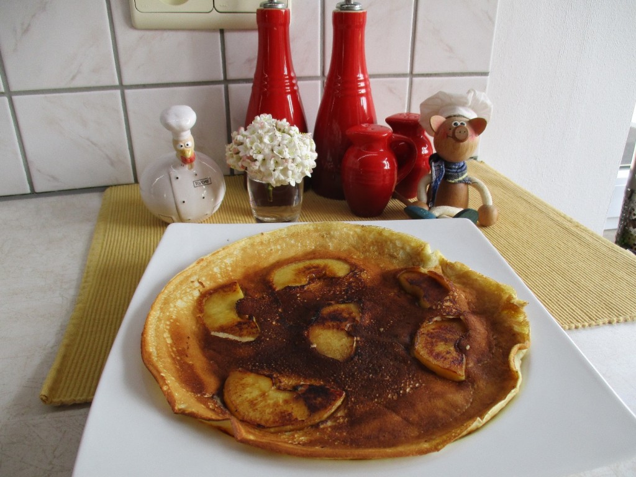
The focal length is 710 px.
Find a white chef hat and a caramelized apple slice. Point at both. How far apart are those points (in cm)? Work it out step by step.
White chef hat: pixel (454, 107), depth ~ 66.4 cm
Caramelized apple slice: pixel (278, 401), depth ~ 44.3 cm
Difference across the image ~ 27.2 cm
Depth difference = 66.4 - 44.3 = 22.1 cm
Total distance = sqrt(difference across the image**2 + depth difference**2) = sqrt(27.2**2 + 22.1**2) = 35.0 cm
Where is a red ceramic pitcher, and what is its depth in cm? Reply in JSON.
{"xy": [373, 168], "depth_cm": 65.8}
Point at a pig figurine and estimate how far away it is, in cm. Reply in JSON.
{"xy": [453, 156], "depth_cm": 66.0}
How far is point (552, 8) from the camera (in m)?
0.817
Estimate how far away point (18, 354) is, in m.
0.514
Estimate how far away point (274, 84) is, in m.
0.692
